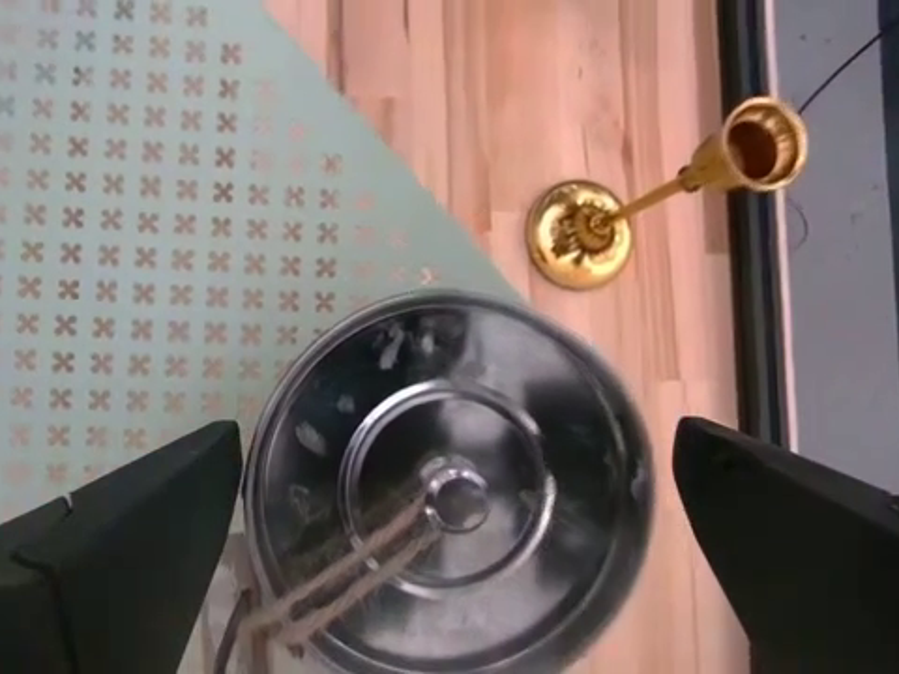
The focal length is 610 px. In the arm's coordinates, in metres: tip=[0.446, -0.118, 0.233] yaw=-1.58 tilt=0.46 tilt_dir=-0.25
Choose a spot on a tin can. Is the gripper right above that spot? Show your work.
Tin can: at (446, 504)
Going straight down, the gripper lands at: (463, 447)
Offset right in the image ≈ -0.004 m
Offset up in the image ≈ -0.009 m
Image right, in the arm's axes = (cos(yaw), sin(yaw)) = (cos(-1.58), sin(-1.58)) = (-0.009, -1.000)
Image up, in the arm's axes = (-sin(yaw), cos(yaw)) = (1.000, -0.009)
Move = offset right * image right + offset up * image up = -0.004 * (-0.009, -1.000) + (-0.009) * (1.000, -0.009) = (-0.009, 0.004) m
Goal = tip + move = (0.446, -0.118) + (-0.009, 0.004) = (0.437, -0.114) m
Distance to move = sqrt((-0.009)^2 + 0.004^2) = 0.010 m
Lined up (within 0.02 m)? 0.010 < 0.02, so yes
